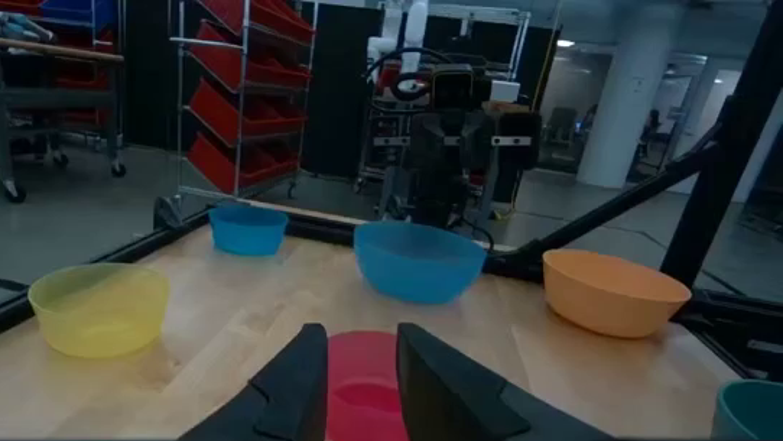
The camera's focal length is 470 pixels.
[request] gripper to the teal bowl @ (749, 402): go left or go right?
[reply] right
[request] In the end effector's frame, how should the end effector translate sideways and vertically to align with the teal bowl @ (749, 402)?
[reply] 0.311 meters to the right; 0.162 meters down
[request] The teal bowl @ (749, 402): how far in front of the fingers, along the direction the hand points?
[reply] approximately 0.199 meters
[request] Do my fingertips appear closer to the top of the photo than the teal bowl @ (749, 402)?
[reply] yes
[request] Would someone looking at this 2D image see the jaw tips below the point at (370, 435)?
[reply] no
